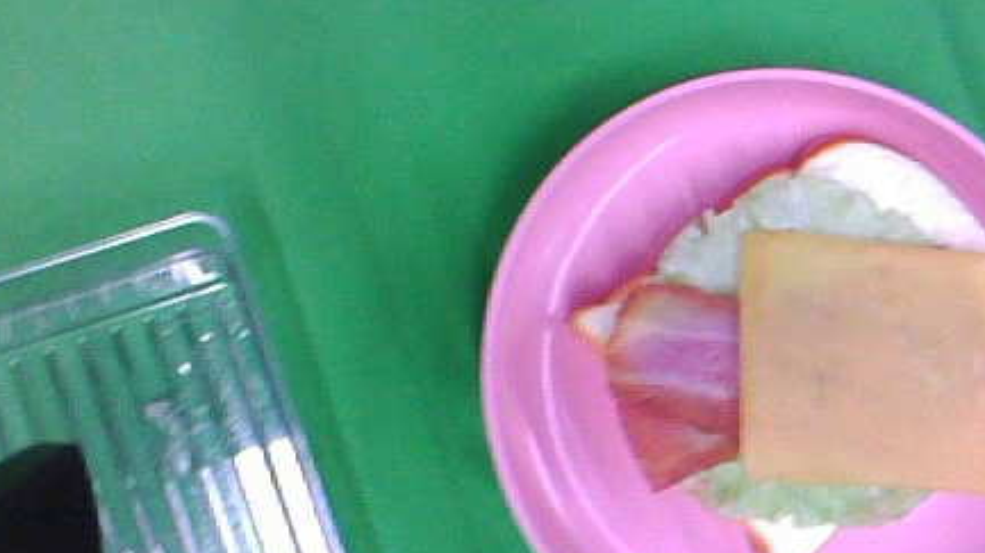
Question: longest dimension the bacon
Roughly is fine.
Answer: 0.06 metres

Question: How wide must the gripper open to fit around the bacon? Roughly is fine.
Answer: 0.04 metres

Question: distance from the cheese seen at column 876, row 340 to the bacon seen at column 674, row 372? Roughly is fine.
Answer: 0.07 metres

